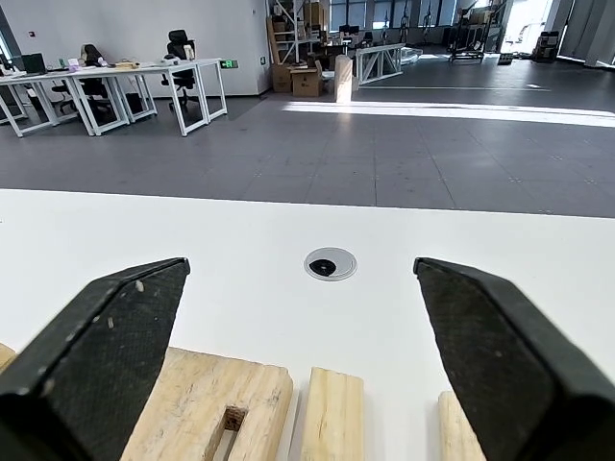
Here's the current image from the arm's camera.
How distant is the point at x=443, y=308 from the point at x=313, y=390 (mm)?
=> around 142 mm
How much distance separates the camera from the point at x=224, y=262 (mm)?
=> around 352 mm
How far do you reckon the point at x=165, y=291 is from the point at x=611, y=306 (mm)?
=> around 375 mm
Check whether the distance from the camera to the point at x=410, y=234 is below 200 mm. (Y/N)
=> N
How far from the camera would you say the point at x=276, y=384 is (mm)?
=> around 196 mm
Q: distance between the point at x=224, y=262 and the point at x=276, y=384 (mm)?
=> around 189 mm
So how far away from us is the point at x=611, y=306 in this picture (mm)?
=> around 267 mm
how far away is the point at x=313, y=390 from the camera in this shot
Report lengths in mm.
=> around 196 mm
